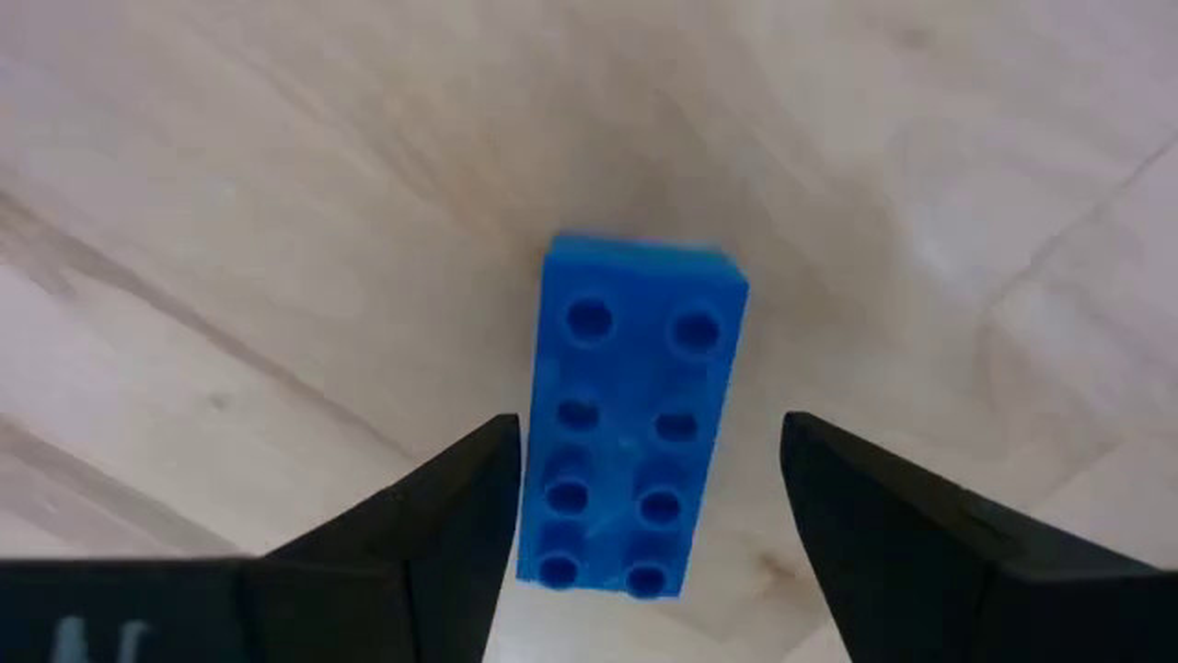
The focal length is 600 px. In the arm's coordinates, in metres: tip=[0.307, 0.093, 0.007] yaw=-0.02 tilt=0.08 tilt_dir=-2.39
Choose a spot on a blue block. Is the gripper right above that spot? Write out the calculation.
Blue block: at (635, 444)
Going straight down, the gripper lands at: (649, 436)
Error right in the image ≈ -0.003 m
Error up in the image ≈ 0.003 m
Image right, in the arm's axes = (cos(yaw), sin(yaw)) = (cos(-0.02), sin(-0.02)) = (1.000, -0.020)
Image up, in the arm's axes = (-sin(yaw), cos(yaw)) = (0.020, 1.000)
Move = error right * image right + error up * image up = -0.003 * (1.000, -0.020) + 0.003 * (0.020, 1.000) = (-0.003, 0.003) m
New position = tip + move = (0.307, 0.093) + (-0.003, 0.003) = (0.304, 0.096) m
Length of the move = sqrt((-0.003)^2 + 0.003^2) = 0.004 m
Lined up (within 0.02 m)? 0.004 < 0.02, so yes
